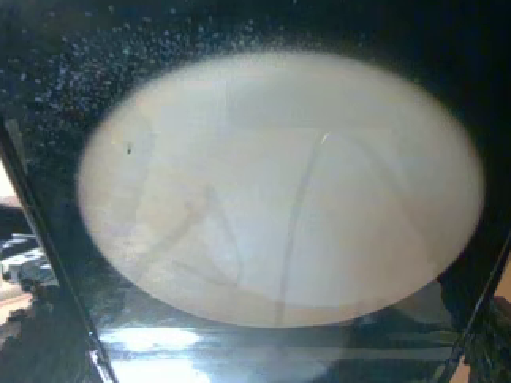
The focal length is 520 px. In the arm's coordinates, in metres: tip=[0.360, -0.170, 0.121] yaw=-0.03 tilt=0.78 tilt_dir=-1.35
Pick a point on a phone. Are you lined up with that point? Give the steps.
Phone: pixel (279, 41)
Going straight down, the gripper lands at: (283, 319)
Gap right in the image ≈ 0.007 m
Gap up in the image ≈ 0.048 m
Image right, in the arm's axes = (cos(yaw), sin(yaw)) = (cos(-0.03), sin(-0.03)) = (1.000, -0.030)
Image up, in the arm's axes = (-sin(yaw), cos(yaw)) = (0.030, 1.000)
Move = gap right × image right + gap up × image up = 0.007 × (1.000, -0.030) + 0.048 × (0.030, 1.000) = (0.008, 0.048) m
Target = tip + move = (0.360, -0.170) + (0.008, 0.048) = (0.368, -0.122) m
Length of the move = √(0.008² + 0.048²) = 0.049 m
Lined up (within 0.02 m)? 0.049 ≥ 0.02, so no
